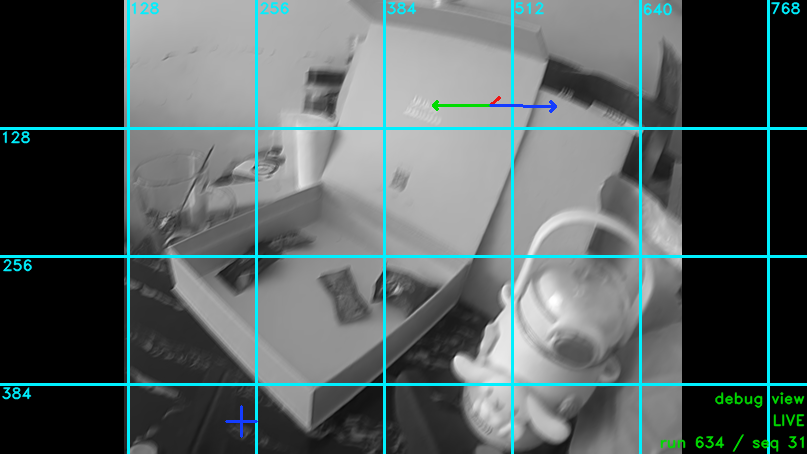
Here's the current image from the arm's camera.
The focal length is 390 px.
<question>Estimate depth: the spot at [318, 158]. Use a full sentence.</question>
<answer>In camera coordinates, the spot at [318, 158] has a depth of 19.0 inches.</answer>
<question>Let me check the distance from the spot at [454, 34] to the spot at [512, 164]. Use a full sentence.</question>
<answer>The direct distance between the spot at [454, 34] and the spot at [512, 164] works out to 6.1 inches.</answer>
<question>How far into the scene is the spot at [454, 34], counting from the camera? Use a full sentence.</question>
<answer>The spot at [454, 34] sits 15.3 inches from the camera.</answer>
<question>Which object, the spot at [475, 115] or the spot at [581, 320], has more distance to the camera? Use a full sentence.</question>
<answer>Between the spot at [475, 115] and the spot at [581, 320], the one lying at greater depth is the spot at [475, 115].</answer>
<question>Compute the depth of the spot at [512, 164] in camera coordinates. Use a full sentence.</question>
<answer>From the viewpoint of this photo, the spot at [512, 164] is 14.8 inches away.</answer>
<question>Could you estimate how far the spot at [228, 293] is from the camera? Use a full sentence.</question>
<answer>The estimated depth of the spot at [228, 293] from the camera is 14.6 inches.</answer>
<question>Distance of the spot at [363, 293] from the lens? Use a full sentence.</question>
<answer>The distance between the lens and the spot at [363, 293] is 16.1 inches.</answer>
